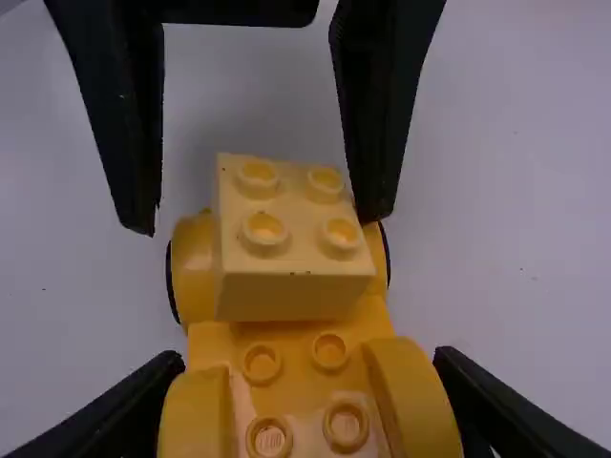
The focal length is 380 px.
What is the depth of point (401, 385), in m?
0.073
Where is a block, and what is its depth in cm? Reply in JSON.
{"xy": [291, 257], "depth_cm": 7.8}
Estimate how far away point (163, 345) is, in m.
0.113
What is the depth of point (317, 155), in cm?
17.0
